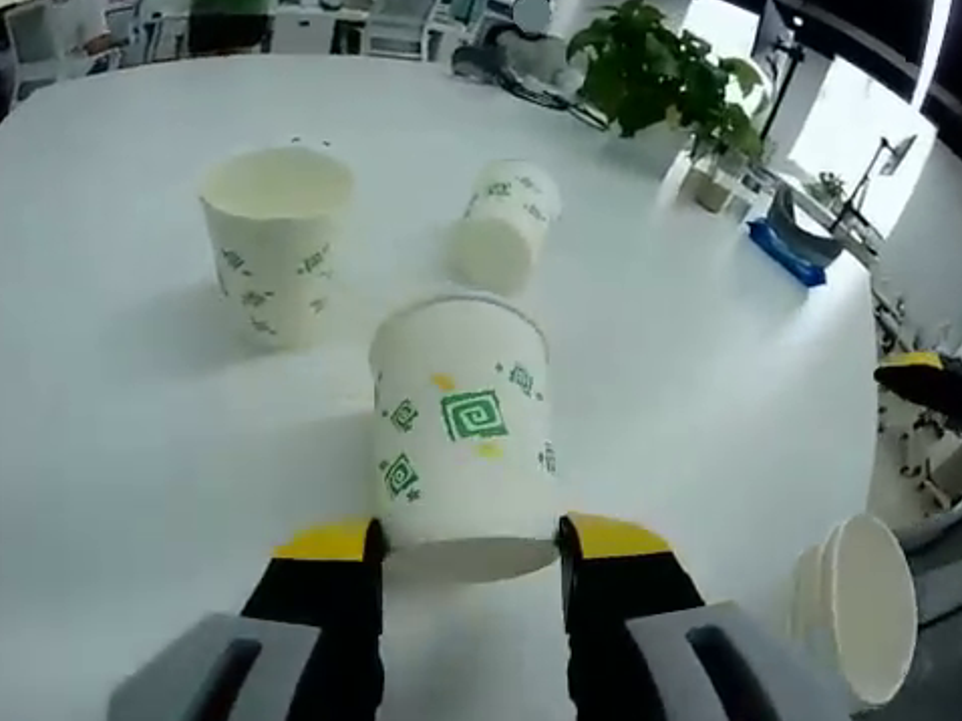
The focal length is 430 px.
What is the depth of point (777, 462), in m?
0.232
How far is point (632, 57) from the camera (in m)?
0.549
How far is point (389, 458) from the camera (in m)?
0.115
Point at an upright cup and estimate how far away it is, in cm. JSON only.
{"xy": [276, 240], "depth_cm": 15.2}
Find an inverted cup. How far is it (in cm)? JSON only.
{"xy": [461, 438], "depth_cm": 11.0}
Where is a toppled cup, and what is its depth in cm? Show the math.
Position in the image: (506, 224)
Endpoints: (465, 207), (543, 244)
Size in the image = sqrt((543 - 465)^2 + (244 - 207)^2) = 86 px
Physical size: about 5.6 cm
Distance = focal length * physical size / size in the image = 430 * 5.6 / 86 = 28.0 cm
